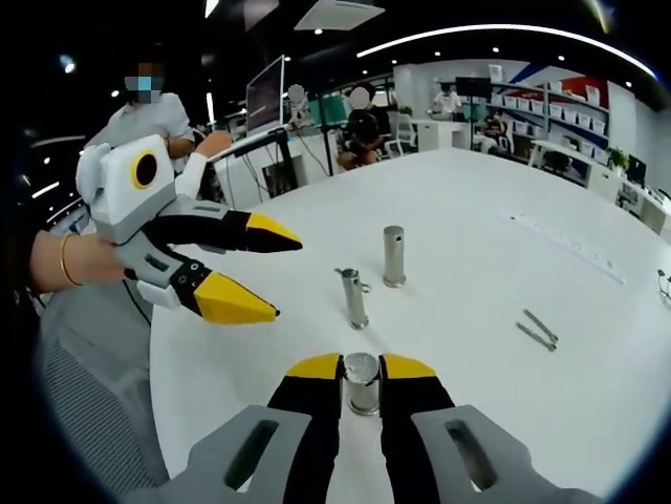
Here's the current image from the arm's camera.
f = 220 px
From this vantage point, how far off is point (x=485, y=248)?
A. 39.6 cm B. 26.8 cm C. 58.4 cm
B. 26.8 cm
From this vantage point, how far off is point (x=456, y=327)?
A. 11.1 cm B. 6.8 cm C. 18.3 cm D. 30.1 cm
C. 18.3 cm
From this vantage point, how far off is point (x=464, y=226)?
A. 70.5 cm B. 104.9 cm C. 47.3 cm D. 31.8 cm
D. 31.8 cm
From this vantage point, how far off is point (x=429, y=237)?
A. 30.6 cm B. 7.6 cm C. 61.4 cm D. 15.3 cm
A. 30.6 cm
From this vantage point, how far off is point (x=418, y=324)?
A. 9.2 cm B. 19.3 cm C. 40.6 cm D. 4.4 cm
B. 19.3 cm
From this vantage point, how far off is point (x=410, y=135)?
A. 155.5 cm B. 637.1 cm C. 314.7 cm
C. 314.7 cm
